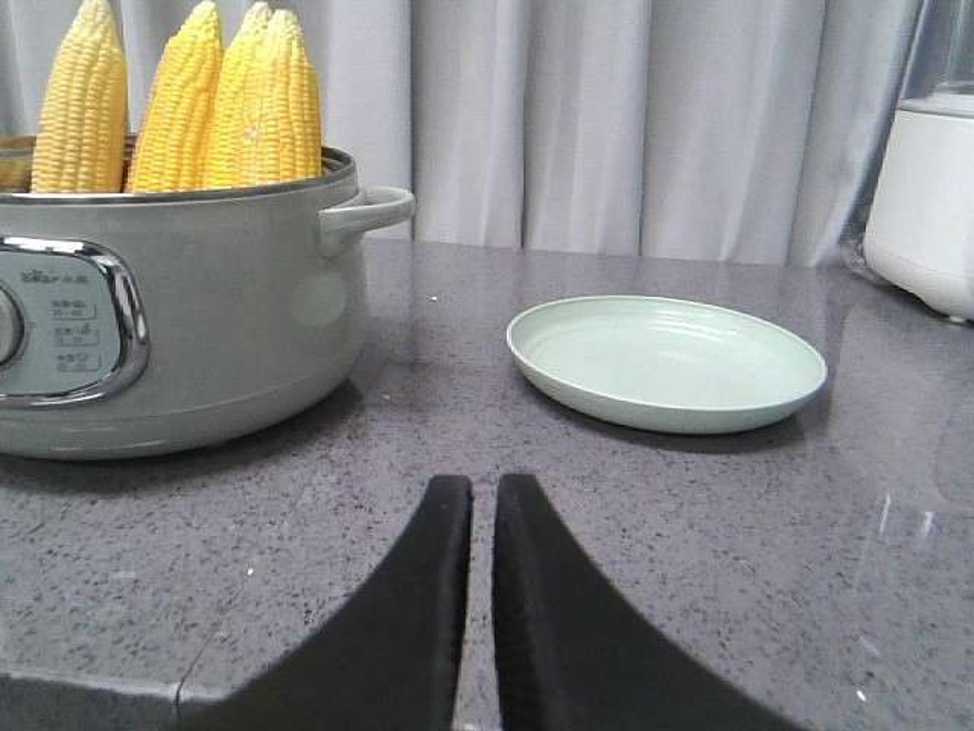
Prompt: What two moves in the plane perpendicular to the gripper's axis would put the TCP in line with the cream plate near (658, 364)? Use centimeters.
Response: It's 11.8 cm right and 12.2 cm down.

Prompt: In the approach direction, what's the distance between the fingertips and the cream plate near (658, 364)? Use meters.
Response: About 0.359 m, forward only.

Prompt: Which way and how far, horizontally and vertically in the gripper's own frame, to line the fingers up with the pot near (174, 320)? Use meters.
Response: Move the gripper 0.135 m left and 0.039 m down.

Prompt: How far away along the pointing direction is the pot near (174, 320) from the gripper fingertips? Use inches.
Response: Around 8.5 in to go.

